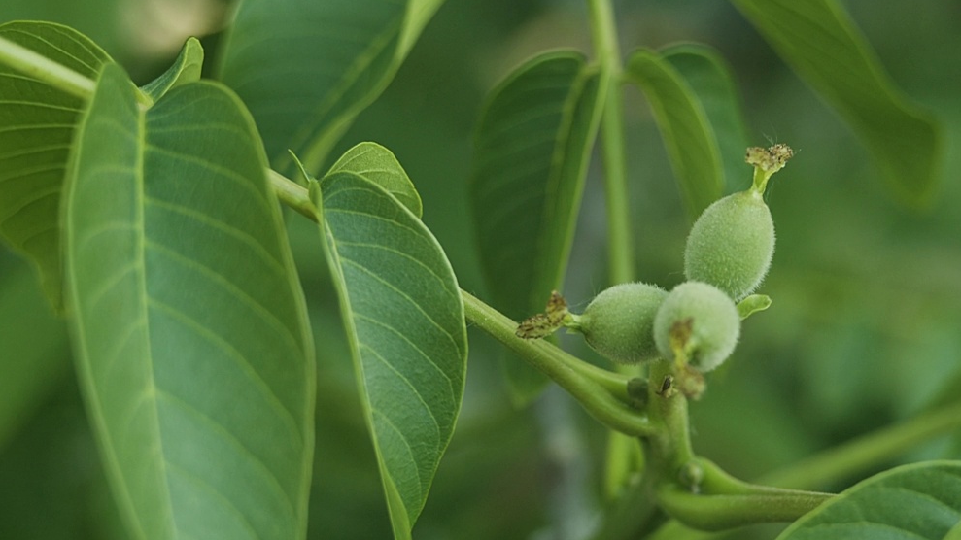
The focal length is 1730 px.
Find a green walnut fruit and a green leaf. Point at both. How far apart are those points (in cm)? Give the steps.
Green walnut fruit: at (737, 232), depth ≈ 30.5 cm
Green leaf: at (190, 348), depth ≈ 26.5 cm
Difference in the image plane ≈ 8.9 cm
Depth difference = 30.5 − 26.5 = 4.0 cm
Total distance = √(difference in the image plane² + depth difference²) = √(8.9² + 4.0²) = 9.8 cm
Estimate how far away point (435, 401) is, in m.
0.289
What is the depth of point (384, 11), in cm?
40.5
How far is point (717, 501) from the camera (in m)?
0.315
